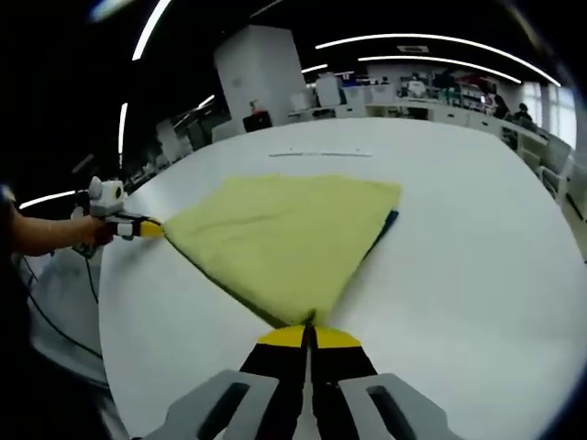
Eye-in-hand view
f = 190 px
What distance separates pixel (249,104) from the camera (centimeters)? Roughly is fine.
252cm.
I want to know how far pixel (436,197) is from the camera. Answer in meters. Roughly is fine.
0.20m.
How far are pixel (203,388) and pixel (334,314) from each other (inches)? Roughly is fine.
4in.
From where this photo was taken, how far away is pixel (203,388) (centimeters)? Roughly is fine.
5cm.
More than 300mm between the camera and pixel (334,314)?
No.
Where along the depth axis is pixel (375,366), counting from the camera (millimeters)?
88mm.
